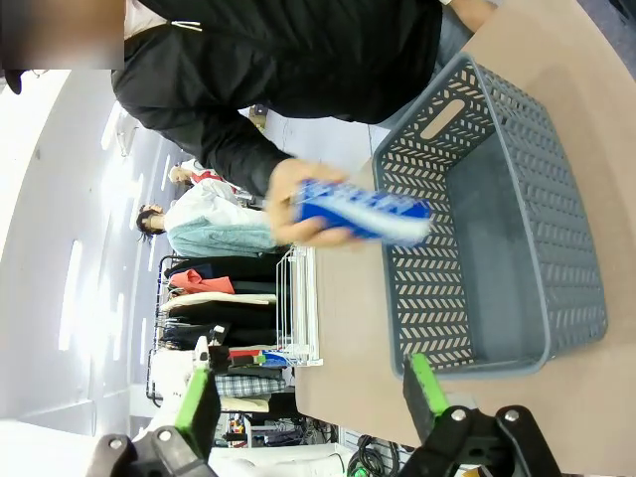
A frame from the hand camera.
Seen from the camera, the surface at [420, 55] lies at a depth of 64.9 cm.
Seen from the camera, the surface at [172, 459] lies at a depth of 8.1 cm.
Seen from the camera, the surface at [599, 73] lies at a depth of 28.4 cm.
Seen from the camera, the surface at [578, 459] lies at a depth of 27.3 cm.
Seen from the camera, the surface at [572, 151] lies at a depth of 34.9 cm.
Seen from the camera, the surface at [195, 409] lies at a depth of 10.7 cm.
